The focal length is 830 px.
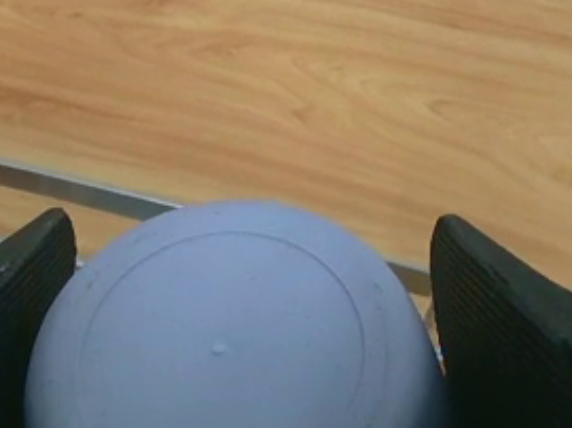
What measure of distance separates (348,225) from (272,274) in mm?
219

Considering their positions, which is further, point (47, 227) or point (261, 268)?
point (47, 227)

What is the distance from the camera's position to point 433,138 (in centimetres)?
34.9

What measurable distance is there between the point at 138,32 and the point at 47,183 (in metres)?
0.17

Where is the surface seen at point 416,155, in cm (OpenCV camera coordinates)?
(5.4, -2.5, 34.5)

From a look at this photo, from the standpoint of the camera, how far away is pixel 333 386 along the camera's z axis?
0.10 metres

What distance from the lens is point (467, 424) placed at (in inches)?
5.32

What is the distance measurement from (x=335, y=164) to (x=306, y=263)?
0.23m

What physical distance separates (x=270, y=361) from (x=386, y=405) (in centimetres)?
1.5

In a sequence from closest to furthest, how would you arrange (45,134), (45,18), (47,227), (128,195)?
(47,227), (128,195), (45,134), (45,18)

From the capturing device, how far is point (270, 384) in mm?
105

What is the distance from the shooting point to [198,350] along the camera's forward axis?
106 millimetres

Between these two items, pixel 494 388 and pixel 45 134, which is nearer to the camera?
pixel 494 388

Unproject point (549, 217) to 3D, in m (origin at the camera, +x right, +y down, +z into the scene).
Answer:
(0.105, 0.001, 0.335)

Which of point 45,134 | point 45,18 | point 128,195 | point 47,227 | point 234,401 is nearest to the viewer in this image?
point 234,401

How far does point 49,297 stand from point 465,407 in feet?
0.23

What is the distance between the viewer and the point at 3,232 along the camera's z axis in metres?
0.32

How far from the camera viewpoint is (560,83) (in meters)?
0.36

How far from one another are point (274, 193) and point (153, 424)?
0.23m

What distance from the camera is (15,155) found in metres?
0.34

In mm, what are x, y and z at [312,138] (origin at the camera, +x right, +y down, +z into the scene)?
(11, -32, 346)

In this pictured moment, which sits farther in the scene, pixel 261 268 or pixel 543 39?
pixel 543 39

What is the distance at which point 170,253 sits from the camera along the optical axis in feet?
0.38
